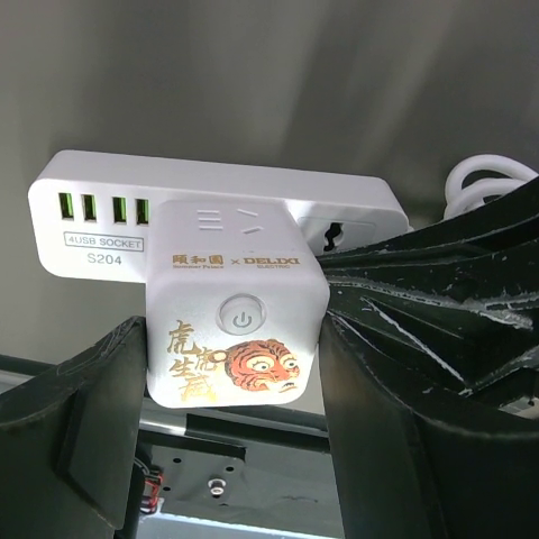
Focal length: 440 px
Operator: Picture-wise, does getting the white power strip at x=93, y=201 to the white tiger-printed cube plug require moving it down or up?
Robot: down
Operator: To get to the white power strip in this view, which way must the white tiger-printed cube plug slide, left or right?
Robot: left
